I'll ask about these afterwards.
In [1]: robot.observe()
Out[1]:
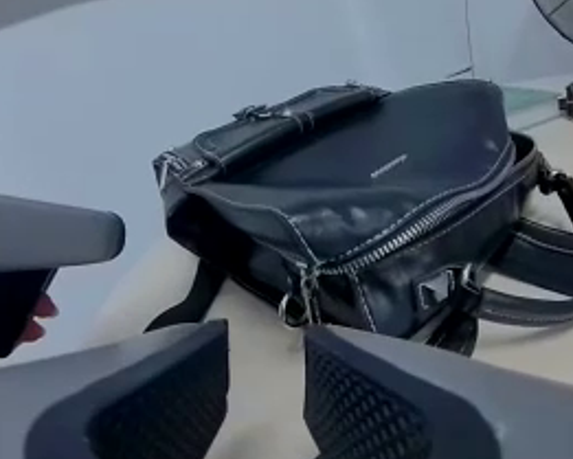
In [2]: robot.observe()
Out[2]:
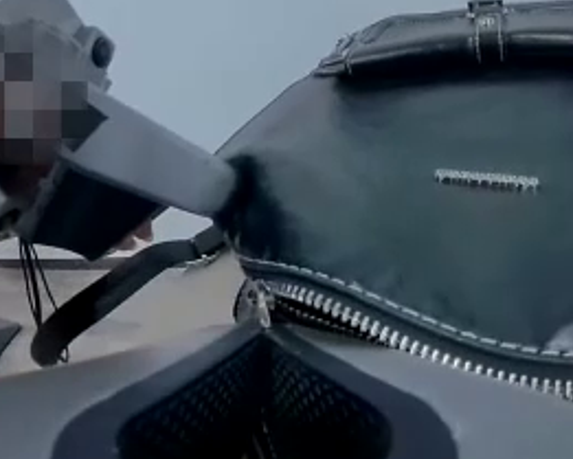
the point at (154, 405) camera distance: 69 mm
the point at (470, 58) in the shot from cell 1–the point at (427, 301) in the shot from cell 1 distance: 1655 mm
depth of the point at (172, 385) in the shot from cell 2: 74 mm
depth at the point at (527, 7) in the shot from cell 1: 1022 mm
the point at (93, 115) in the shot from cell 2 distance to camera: 107 mm
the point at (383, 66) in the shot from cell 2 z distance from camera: 182 mm
